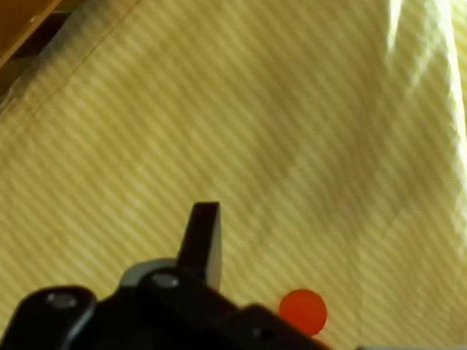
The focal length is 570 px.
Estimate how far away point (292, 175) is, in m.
0.351
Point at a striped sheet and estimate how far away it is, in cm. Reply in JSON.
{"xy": [321, 73], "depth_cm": 32.8}
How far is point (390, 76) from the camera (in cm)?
32.0
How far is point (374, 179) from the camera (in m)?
0.341
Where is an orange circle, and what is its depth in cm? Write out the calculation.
Pixel: (301, 307)
Endpoints: (284, 296), (324, 323)
Size in the image = √((324 - 284)² + (323 - 296)²) = 48 px
True size ≈ 3.3 cm
Distance = focal length · true size / size in the image = 570 · 3.3 / 48 = 39.2 cm
